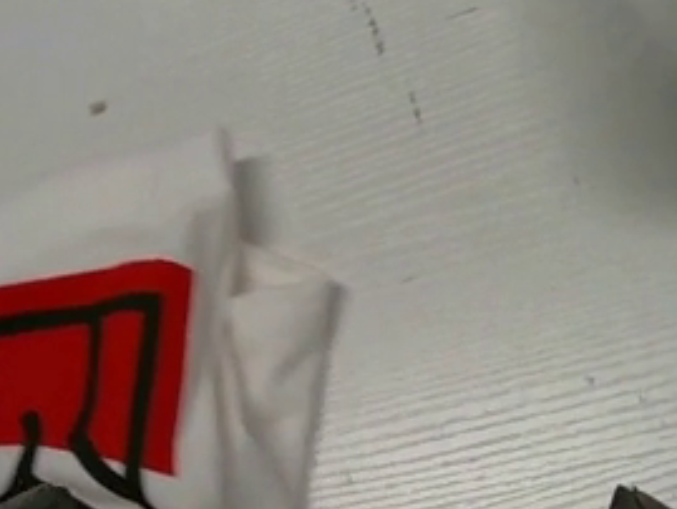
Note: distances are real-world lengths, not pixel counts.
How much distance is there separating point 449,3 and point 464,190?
7.1cm

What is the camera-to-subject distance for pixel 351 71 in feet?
1.189

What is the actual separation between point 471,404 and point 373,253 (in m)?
0.063

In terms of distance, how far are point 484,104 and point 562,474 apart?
0.420 feet

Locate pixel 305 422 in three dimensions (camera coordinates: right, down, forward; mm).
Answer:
(-11, 55, 319)

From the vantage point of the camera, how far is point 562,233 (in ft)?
1.032

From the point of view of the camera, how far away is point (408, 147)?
34.4cm

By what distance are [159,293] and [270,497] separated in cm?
7.4

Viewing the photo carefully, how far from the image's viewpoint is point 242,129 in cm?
36.9

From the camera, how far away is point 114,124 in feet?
1.276

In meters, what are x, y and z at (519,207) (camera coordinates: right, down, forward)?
(0.059, -0.014, 0.322)

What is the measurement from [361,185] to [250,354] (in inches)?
2.71

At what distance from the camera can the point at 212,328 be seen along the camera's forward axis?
0.302 meters

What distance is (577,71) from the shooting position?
1.094 ft

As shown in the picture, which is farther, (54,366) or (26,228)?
(26,228)

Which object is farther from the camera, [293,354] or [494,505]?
[293,354]

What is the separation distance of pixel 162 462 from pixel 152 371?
2.8 cm

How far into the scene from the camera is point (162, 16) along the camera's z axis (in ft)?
1.313

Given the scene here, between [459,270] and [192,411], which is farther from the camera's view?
[459,270]

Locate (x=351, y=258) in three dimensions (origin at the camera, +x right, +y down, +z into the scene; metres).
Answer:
(0.004, 0.002, 0.336)

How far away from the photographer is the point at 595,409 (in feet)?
0.953
